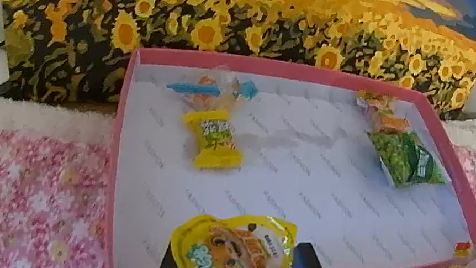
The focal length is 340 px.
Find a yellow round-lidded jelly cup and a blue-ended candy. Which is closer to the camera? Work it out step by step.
Yellow round-lidded jelly cup: pixel (233, 259), depth ≈ 10.8 cm
Blue-ended candy: pixel (211, 89), depth ≈ 23.2 cm
Comparison: 10.8 < 23.2
Closer to the camera: yellow round-lidded jelly cup
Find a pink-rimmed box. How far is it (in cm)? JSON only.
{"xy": [462, 184], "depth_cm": 25.3}
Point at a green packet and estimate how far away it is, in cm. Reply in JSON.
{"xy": [410, 162], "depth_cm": 24.7}
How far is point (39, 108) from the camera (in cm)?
20.8
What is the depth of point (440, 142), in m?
0.282
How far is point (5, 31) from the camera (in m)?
0.203
